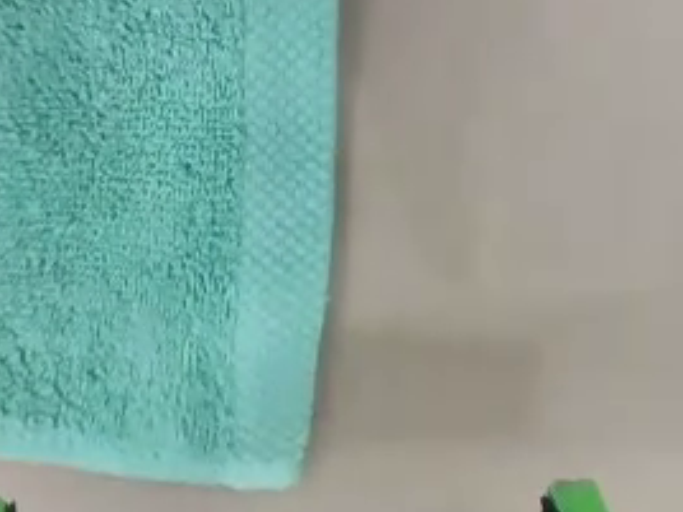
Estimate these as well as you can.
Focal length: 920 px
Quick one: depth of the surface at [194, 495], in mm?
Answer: 190 mm
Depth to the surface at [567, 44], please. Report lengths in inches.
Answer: 6.2 in
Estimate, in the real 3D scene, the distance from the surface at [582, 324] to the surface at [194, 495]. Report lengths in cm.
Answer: 8.8 cm
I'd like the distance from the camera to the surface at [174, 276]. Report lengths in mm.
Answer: 174 mm
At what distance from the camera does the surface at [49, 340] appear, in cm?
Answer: 18.1 cm
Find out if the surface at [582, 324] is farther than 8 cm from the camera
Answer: yep
